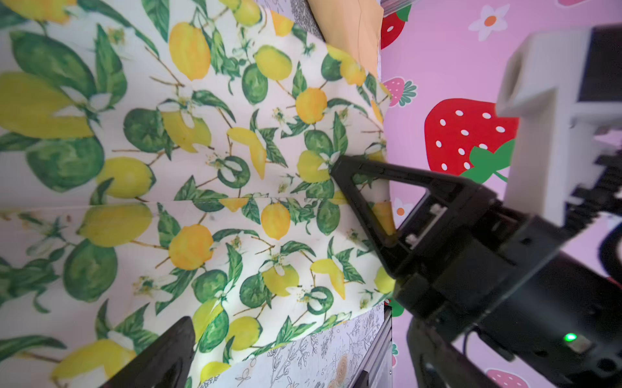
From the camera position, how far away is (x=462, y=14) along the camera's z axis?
0.438 metres

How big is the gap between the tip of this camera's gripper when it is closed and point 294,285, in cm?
5.8

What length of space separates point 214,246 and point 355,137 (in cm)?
12.4

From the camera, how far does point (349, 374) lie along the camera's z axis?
1.108 feet

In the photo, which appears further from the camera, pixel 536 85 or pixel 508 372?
pixel 508 372

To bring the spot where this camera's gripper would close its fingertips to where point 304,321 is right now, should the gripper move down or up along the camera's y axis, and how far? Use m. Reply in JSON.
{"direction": "down", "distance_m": 0.032}

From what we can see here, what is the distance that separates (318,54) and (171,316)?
0.181 metres

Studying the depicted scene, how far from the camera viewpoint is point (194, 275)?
0.401 ft

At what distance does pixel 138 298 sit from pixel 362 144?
165 millimetres

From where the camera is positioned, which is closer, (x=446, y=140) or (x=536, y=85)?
(x=536, y=85)

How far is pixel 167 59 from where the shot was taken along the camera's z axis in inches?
4.35

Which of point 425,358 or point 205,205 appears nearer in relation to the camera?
point 425,358

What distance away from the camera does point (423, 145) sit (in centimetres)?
49.5

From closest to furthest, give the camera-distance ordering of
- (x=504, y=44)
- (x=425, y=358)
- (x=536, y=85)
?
(x=425, y=358) < (x=536, y=85) < (x=504, y=44)

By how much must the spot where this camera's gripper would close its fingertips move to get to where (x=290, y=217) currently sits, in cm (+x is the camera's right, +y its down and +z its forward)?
(-0.9, -3.9, 5.7)

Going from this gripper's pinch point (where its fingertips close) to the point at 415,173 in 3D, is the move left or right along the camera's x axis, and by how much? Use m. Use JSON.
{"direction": "right", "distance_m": 0.069}

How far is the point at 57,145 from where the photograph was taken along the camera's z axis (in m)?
0.085

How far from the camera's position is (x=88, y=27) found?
0.294 ft

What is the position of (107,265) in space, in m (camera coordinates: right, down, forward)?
(-0.088, 0.027, 0.097)

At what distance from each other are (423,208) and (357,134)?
7.2 cm

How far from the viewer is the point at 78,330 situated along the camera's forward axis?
0.291ft

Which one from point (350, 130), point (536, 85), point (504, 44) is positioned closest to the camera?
point (536, 85)

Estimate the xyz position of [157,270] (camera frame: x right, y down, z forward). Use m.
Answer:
(-0.074, 0.033, 0.111)

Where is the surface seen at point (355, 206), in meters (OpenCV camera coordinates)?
(0.037, 0.004, 0.157)

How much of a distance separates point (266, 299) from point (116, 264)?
0.083 meters

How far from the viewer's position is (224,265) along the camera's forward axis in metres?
0.132

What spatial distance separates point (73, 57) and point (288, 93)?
4.21 inches
